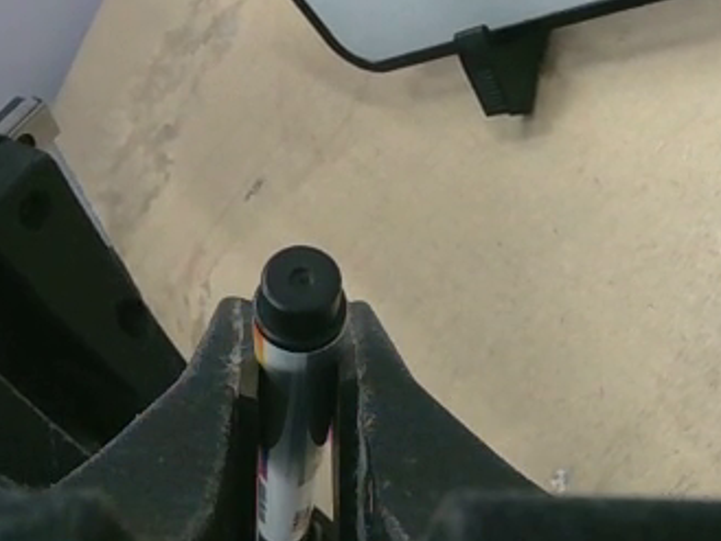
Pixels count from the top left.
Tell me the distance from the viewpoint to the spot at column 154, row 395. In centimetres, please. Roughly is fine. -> roughly 21 centimetres
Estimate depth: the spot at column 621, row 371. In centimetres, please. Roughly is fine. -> roughly 28 centimetres
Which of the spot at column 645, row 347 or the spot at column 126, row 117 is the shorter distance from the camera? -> the spot at column 645, row 347
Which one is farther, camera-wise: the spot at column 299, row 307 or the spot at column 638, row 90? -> the spot at column 638, row 90
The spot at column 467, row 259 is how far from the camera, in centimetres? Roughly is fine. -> roughly 34 centimetres
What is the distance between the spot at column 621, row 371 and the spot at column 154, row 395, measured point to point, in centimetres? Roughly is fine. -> roughly 14 centimetres
